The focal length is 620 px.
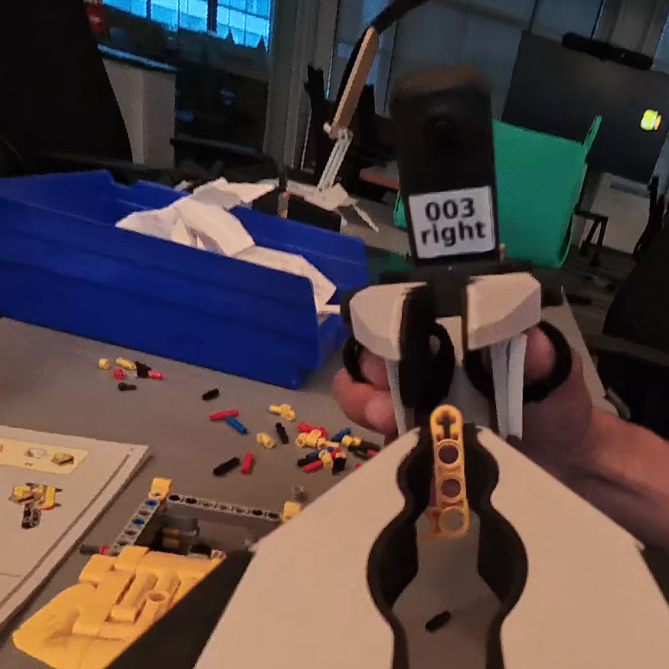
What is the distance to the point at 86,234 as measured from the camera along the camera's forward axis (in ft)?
1.838

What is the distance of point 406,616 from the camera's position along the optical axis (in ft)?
1.001

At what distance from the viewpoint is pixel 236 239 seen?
0.703 metres

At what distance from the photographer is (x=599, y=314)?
433.1 cm

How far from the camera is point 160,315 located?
22.55 inches

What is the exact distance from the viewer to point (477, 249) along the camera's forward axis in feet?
1.046
